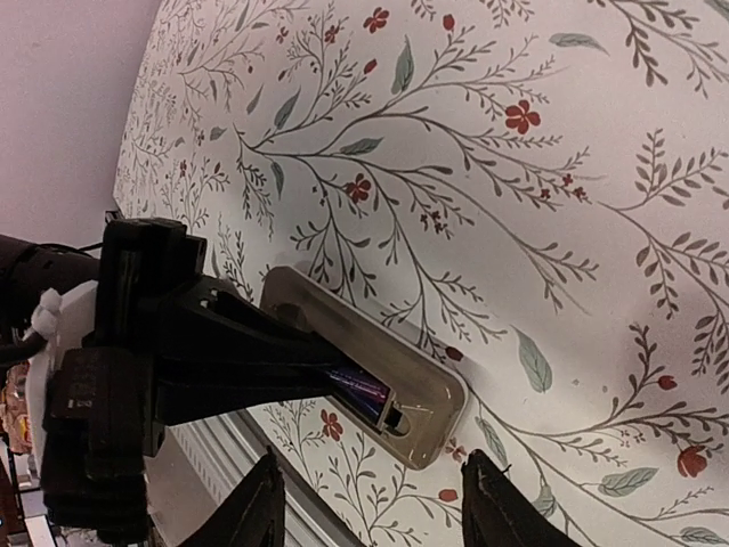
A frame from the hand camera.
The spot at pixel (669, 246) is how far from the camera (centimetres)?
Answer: Approximately 10.1 centimetres.
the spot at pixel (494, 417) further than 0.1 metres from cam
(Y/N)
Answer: Y.
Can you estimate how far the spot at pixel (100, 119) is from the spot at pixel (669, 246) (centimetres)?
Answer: Close to 78.3 centimetres.
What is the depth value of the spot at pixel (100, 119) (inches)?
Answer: Estimated at 21.9 inches.
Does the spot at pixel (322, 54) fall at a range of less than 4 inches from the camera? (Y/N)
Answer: N.
